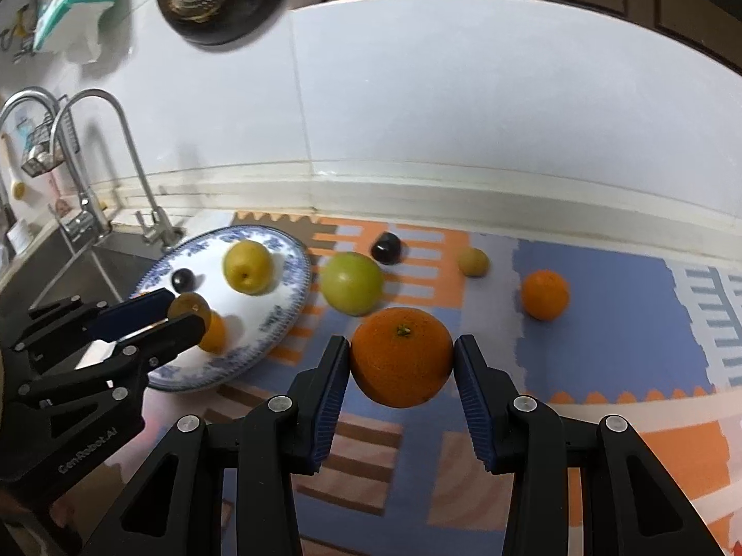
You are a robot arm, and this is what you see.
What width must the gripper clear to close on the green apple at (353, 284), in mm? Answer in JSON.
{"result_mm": 51}
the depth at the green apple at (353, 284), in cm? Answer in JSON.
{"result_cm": 23}
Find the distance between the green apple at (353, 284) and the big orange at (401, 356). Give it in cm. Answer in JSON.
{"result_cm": 13}
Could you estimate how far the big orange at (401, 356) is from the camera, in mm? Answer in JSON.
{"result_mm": 105}
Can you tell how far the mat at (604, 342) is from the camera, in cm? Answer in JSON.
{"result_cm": 21}
